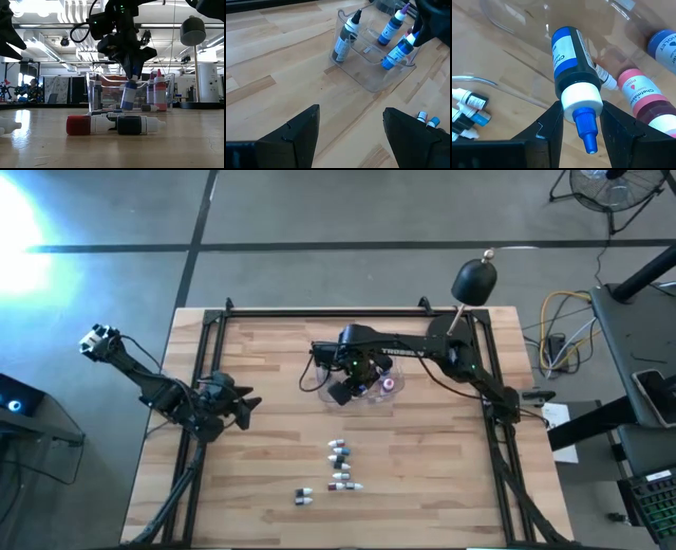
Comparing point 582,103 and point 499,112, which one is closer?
point 582,103

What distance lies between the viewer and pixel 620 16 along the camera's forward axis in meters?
0.164

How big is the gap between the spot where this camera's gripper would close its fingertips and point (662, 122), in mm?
69

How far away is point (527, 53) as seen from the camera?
0.616 feet

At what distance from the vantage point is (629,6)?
158mm

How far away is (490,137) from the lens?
10.64 inches

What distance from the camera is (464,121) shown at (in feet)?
0.742

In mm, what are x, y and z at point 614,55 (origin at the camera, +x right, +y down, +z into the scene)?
(63, -36, 187)

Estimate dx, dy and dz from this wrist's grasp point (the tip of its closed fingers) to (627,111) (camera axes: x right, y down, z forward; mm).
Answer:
(84, 25, 126)

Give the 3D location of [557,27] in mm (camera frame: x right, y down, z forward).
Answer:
(-7, -64, 171)

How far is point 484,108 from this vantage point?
23.1cm

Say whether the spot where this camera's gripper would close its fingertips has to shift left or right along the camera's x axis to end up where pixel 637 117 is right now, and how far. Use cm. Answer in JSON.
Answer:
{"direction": "right", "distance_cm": 5.6}

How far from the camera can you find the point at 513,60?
194 millimetres

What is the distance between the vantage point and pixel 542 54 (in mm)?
188

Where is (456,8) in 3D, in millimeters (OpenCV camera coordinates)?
(-113, -79, 163)

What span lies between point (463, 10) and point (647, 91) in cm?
20.9

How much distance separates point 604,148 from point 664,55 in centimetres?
20.5

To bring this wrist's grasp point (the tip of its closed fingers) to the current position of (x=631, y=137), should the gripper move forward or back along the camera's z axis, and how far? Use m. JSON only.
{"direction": "back", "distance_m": 0.046}

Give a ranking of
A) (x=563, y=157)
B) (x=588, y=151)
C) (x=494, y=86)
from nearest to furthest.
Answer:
(x=588, y=151) < (x=494, y=86) < (x=563, y=157)

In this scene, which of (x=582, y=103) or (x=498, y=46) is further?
(x=498, y=46)

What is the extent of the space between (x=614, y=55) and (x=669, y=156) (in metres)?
0.159

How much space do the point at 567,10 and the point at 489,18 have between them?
0.282 ft

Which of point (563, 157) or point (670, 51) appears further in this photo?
point (563, 157)

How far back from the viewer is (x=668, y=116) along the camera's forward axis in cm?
12.4

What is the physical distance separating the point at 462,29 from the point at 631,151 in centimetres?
20.1

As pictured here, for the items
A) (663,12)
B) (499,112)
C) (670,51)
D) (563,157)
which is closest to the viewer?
(670,51)

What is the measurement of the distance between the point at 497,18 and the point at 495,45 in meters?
0.031
